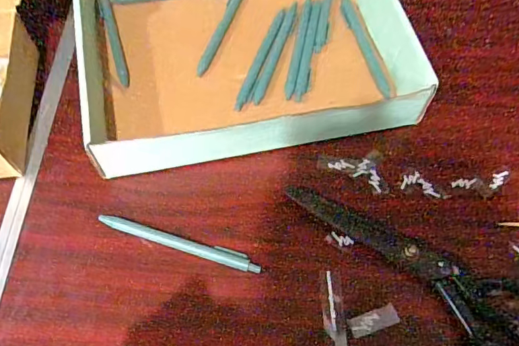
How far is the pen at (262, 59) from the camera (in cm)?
44.4
